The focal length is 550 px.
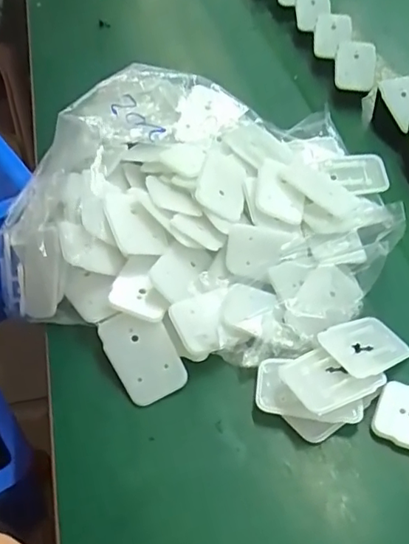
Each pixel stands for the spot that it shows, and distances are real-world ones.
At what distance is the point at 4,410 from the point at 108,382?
0.162 meters

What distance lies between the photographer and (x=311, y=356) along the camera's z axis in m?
0.370

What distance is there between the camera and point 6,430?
474 millimetres

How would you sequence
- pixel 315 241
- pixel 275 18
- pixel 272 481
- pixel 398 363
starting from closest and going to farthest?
pixel 272 481 < pixel 398 363 < pixel 315 241 < pixel 275 18

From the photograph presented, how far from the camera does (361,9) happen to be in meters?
1.363

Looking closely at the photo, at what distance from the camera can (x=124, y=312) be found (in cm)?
39.5

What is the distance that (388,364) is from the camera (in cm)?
37.3

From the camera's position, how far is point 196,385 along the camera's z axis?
1.244 ft

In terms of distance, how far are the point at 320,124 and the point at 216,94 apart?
0.326 ft

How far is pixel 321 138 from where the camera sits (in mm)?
509

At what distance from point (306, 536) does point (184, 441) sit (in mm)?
92

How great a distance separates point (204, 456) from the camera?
342 mm

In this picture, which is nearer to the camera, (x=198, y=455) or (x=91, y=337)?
(x=198, y=455)

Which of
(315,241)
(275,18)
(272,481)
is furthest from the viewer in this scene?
(275,18)

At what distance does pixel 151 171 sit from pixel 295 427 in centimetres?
25.0

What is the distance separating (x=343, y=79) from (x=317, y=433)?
402mm

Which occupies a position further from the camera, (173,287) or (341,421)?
(173,287)

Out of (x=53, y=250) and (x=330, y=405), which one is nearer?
(x=330, y=405)

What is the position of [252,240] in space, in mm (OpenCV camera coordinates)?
(37, -24, 429)

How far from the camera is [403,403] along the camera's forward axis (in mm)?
359

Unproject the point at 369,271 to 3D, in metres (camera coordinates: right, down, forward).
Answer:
(0.124, 0.000, 0.416)

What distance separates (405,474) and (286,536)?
8.7 centimetres

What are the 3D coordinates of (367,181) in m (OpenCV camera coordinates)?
(0.140, -0.077, 0.483)
